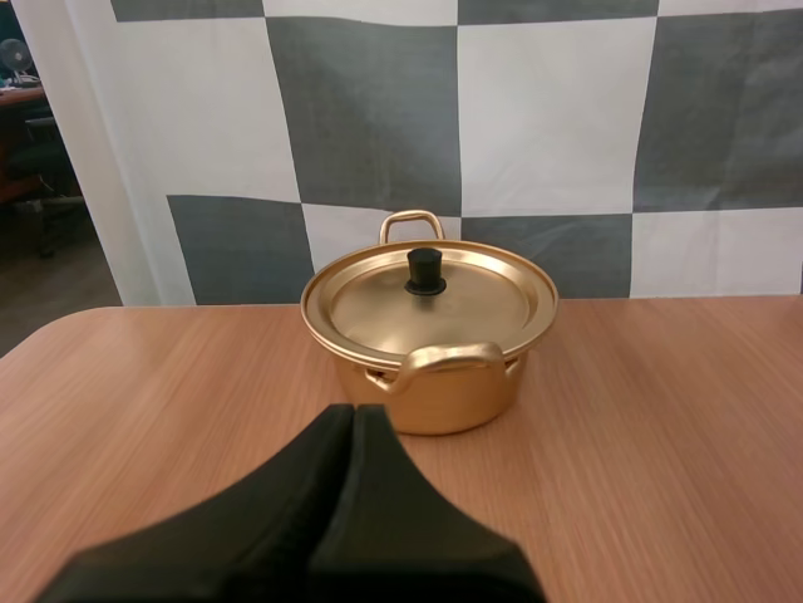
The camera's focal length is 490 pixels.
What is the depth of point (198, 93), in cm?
44.0
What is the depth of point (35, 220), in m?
3.025
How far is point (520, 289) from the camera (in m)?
0.344
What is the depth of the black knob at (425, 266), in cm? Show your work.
Actual size: about 3.1 cm
Edges: (425, 248), (425, 294)
Size in the image = 294 - 248 = 46 px
Depth = focal length * actual size / size in the image = 490 * 3.1 / 46 = 33.0 cm
